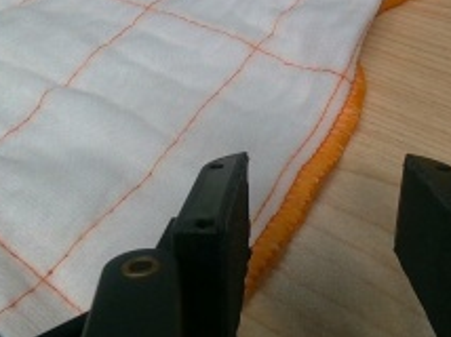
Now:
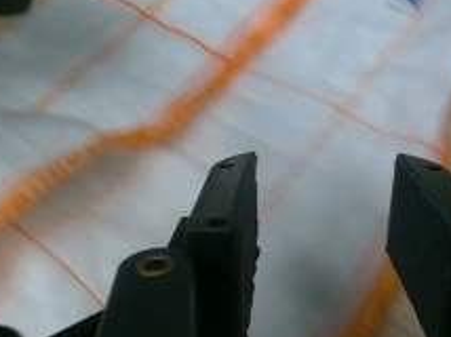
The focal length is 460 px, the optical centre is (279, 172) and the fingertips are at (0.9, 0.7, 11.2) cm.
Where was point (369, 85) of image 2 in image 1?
[283, 21]
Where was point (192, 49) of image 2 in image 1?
out of view
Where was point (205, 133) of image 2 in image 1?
[113, 73]
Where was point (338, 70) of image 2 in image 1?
[253, 9]
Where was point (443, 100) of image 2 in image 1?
[356, 32]
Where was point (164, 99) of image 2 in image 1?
[68, 42]
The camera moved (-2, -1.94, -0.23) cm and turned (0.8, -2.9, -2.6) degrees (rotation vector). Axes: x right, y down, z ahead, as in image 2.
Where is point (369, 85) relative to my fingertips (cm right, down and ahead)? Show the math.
In image 1: (283, 21)
Lens distortion: small
With the camera's turn undone = (283, 21) rotated by (-0.8, 2.9, 2.6) degrees = (313, 29)
Parallax in x = 313 - 369 = -56 px
Pixels from centre = 313 - 279 = 34 px
Depth = (focal length · move right - pixels from centre · move ahead) / parallax = (460 · (-2) - 34 · (-0.23)) / (-56) = (-920 - (-7.82)) / (-56) = -912.18 / (-56) = 16.3 cm
Right of the camera = (x - centre x) · depth / focal length = (369 - 279) · 16.3 / 460 = 3.2 cm
Down from the camera = (y - centre y) · depth / focal length = (85 - 172) · 16.3 / 460 = -3.1 cm
Offset = (right, down, depth) - fingertips = (3.2, -3.1, 16.3) - (0.9, 0.7, 11.2) = (2.3, -3.8, 5.1) cm
Would the fingertips close on that exact spot? no
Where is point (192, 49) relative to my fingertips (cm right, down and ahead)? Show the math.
In image 1: out of view, so can't triangulate
Depth by eye ≈ 18.1 cm
Right of the camera = (x - centre x) · depth / focal length = (192 - 279) · 18.1 / 460 = -3.4 cm
Down from the camera = (y - centre y) · depth / focal length = (49 - 172) · 18.1 / 460 = -4.8 cm
Offset = (right, down, depth) - fingertips = (-3.4, -4.8, 18.1) - (0.9, 0.7, 11.2) = (-4.3, -5.5, 6.9) cm
Would the fingertips close on that exact spot? no
